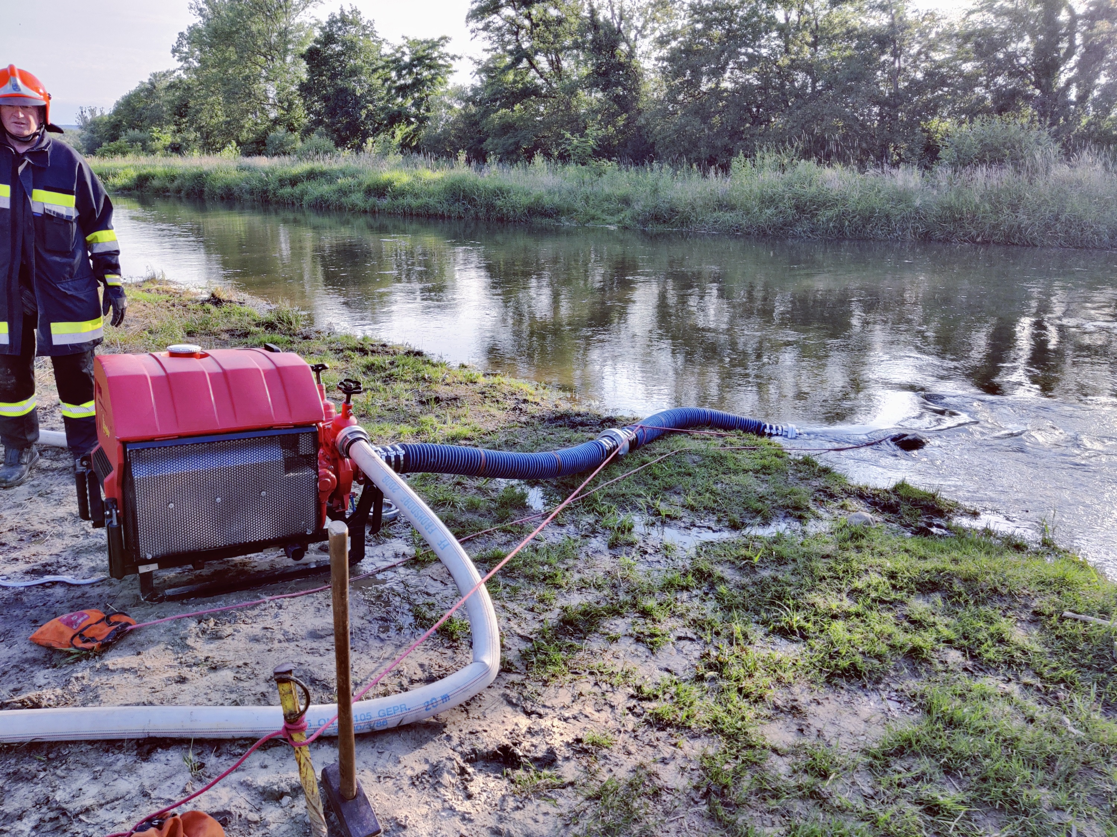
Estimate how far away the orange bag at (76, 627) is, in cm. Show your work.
Endpoints: (30, 639), (135, 622)
True size ≈ 36.5 cm
Apparent size = sqrt((135 - 30)^2 + (639 - 622)^2) = 106 px
Focal length ≈ 740 px
Depth = focal length * true size / apparent size = 740 * 36.5 / 106 = 254.8 cm
